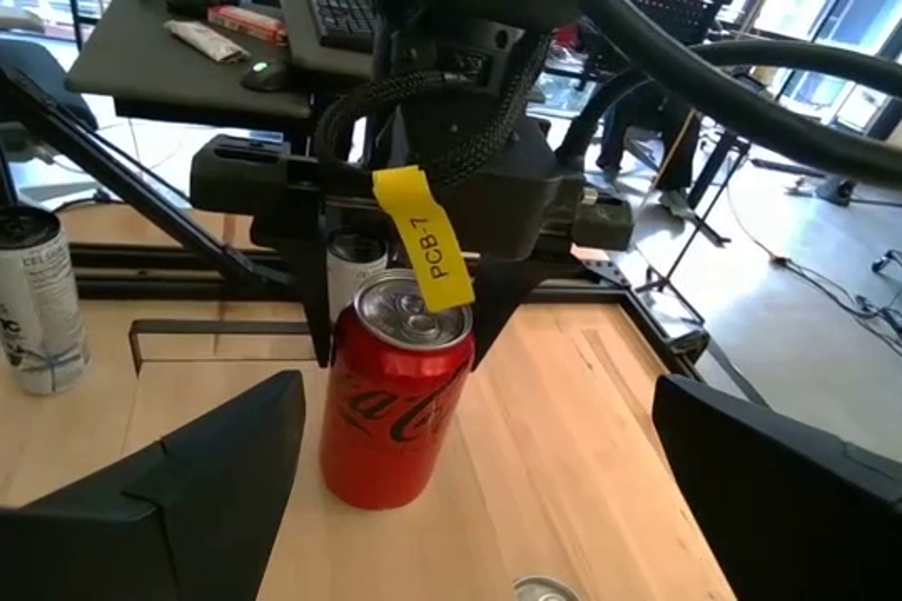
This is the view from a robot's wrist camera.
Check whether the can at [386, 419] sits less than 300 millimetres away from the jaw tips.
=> yep
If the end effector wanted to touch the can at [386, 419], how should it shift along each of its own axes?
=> 37 millimetres to the left, 82 millimetres down, 115 millimetres forward
